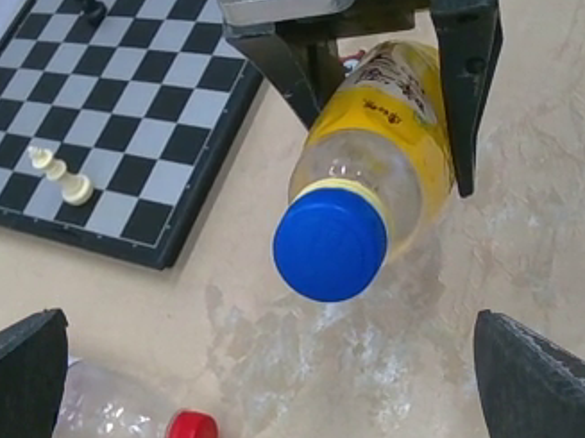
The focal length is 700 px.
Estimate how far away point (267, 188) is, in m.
0.534
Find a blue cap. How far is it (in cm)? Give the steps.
Pixel: (328, 249)
Opposite edges: (305, 295), (356, 193)
Size in the image = √((356 - 305)² + (295 - 193)²) = 114 px
Real size ≈ 3.2 cm
Distance from the camera = focal length × real size / size in the image = 700 × 3.2 / 114 = 19.6 cm
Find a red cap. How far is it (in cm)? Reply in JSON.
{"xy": [194, 431], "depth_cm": 41.2}
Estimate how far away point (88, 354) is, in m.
0.513
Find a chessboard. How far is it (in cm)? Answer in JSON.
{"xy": [135, 88], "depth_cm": 60.6}
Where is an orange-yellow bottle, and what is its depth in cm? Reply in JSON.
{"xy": [373, 177], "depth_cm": 21.5}
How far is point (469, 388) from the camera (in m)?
0.414
